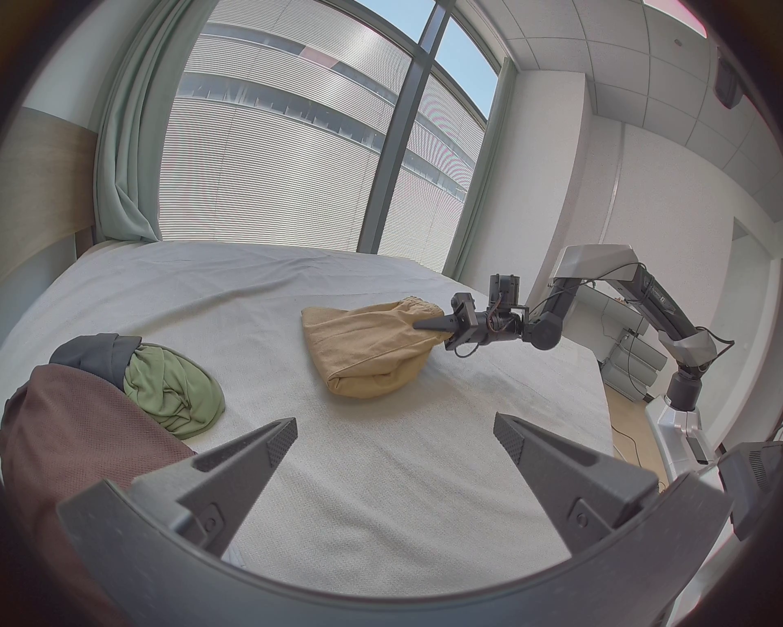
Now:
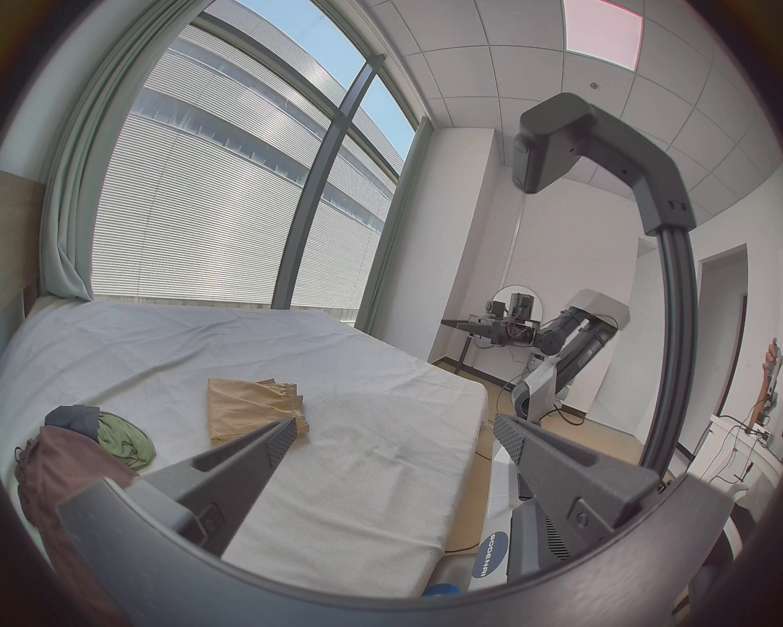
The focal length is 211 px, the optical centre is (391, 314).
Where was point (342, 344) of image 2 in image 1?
[443, 289]
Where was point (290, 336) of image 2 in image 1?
[388, 276]
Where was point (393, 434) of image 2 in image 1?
[540, 388]
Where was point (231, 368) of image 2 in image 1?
[333, 298]
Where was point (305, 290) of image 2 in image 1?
[393, 237]
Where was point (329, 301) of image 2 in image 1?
[417, 251]
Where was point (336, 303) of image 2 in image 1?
[423, 253]
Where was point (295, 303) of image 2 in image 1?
[382, 249]
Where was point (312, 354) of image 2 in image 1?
[419, 294]
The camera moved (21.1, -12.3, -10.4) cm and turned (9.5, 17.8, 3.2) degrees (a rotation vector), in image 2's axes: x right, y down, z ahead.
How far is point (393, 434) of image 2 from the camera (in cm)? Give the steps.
Match in image 1: (540, 388)
Lens distortion: too large to triangulate
Estimated depth ≈ 57.1 cm
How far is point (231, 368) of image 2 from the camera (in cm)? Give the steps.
Match in image 1: (333, 298)
Lens distortion: too large to triangulate
Estimated depth ≈ 58.8 cm
